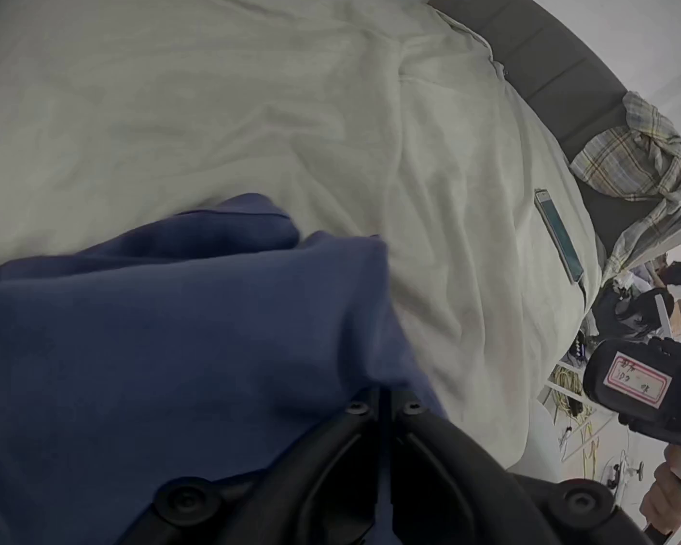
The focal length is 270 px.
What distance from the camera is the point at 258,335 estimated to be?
0.11 meters

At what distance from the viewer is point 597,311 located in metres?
1.15

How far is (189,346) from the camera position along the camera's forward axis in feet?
0.32

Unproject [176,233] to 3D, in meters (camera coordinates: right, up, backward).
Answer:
(-0.073, 0.016, -0.109)

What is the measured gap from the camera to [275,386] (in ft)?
0.36

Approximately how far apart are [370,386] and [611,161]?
0.71 metres

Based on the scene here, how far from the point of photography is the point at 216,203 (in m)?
0.12

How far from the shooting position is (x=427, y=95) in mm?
274

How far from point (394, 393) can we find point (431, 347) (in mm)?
66

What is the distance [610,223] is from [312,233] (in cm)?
68.6

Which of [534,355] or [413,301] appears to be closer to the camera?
[413,301]

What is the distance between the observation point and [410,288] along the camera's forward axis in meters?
0.16

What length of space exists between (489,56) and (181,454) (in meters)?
0.97

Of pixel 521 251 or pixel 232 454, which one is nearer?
pixel 232 454

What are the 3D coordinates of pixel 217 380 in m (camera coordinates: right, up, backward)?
(-0.052, -0.044, -0.102)

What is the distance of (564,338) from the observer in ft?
0.90

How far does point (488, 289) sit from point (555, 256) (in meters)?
0.23

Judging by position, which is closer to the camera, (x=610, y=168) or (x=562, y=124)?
(x=610, y=168)

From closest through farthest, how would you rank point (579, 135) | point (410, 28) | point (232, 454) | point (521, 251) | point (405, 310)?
1. point (232, 454)
2. point (405, 310)
3. point (521, 251)
4. point (410, 28)
5. point (579, 135)

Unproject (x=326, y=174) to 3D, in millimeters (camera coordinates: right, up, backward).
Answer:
(-10, 59, -162)

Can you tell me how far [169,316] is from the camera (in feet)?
0.31

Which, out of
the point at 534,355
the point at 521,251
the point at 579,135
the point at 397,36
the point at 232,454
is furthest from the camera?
the point at 579,135

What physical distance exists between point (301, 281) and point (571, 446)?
74.27 inches
